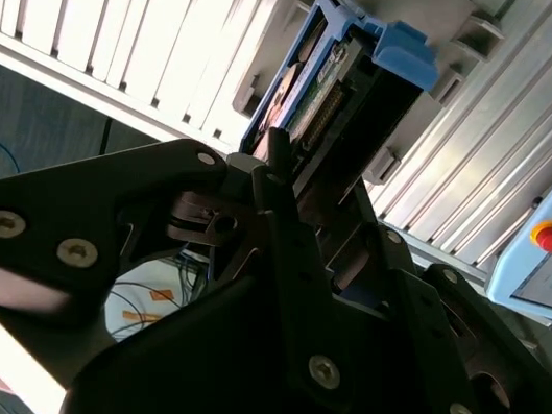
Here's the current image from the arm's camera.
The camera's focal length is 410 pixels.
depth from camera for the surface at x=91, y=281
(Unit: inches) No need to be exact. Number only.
3
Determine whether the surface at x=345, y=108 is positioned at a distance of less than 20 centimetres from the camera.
Yes
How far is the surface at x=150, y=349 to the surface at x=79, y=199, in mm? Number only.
34
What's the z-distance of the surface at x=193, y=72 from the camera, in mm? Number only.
459
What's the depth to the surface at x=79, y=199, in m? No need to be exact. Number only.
0.08
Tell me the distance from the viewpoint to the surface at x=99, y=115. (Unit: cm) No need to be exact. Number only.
137
